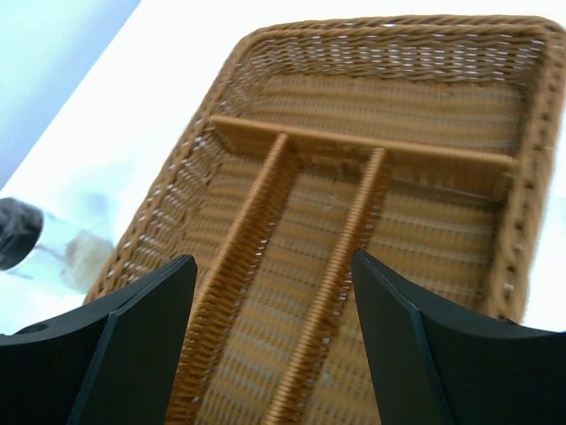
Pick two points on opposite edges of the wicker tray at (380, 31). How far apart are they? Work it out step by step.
Actual size ≈ 30.2 cm
Edges: (132, 220), (541, 220)
Size in pixels = 541 - 132 = 409 px
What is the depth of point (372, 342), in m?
0.116
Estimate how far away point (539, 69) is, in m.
0.243
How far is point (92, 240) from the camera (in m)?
0.367
